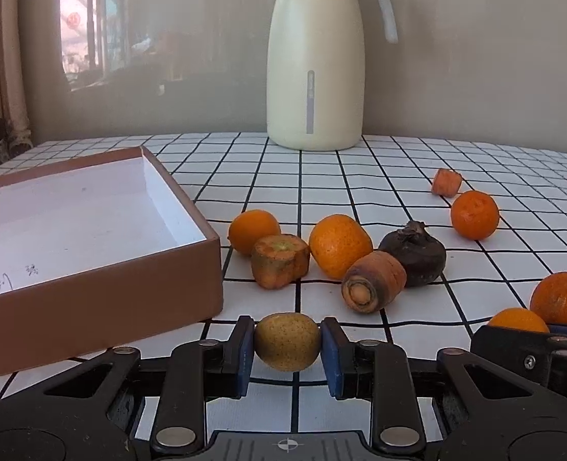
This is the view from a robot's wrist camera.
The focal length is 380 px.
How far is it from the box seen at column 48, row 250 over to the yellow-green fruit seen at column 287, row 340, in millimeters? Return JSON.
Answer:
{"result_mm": 218}
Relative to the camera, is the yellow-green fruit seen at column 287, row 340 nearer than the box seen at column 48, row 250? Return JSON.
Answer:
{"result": true}
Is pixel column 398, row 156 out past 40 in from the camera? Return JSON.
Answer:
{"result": false}
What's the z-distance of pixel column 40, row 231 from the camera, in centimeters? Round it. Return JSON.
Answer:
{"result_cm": 28}
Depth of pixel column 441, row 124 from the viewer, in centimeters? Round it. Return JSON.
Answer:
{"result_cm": 58}
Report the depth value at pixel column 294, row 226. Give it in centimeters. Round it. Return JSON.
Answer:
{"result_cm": 29}
